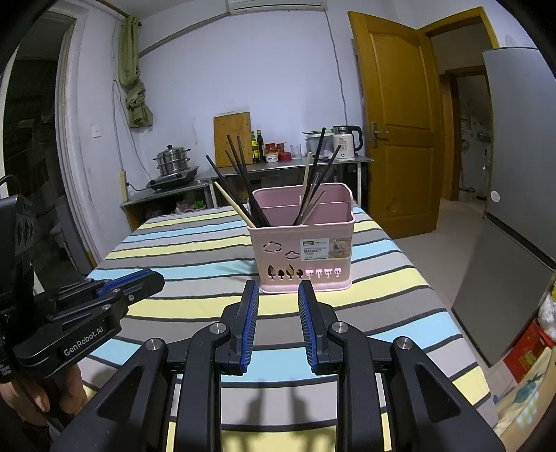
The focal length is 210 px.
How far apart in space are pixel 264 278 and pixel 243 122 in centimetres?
156.5

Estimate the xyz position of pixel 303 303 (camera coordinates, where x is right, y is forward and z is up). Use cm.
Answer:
(1.4, 10.1, -3.5)

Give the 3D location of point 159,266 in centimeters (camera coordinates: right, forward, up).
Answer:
(-26.5, 43.3, -7.5)

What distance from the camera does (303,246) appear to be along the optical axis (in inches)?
11.28

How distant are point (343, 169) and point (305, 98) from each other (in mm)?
685

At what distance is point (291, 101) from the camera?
4.998ft

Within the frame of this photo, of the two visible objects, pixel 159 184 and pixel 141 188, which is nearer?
pixel 159 184

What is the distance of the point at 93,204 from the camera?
1.03 m

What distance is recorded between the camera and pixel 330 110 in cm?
155.9

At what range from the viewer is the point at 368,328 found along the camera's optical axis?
233 millimetres

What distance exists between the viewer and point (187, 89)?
141.8 centimetres

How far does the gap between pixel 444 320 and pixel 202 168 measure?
6.164 ft

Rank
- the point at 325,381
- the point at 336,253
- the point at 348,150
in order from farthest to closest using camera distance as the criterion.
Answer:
the point at 348,150, the point at 336,253, the point at 325,381

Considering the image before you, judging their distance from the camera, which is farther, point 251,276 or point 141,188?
point 141,188

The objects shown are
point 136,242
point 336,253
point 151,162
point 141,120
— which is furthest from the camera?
point 151,162

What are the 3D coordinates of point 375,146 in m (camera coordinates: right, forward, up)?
(0.725, 1.354, 0.634)

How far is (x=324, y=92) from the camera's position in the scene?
4.885 feet

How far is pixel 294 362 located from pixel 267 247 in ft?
0.51

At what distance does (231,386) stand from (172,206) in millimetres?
1583

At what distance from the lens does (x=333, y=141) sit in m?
1.31

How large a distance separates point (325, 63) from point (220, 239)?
1.78 m

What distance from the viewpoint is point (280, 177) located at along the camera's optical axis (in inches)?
67.17

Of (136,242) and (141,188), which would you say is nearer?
(136,242)
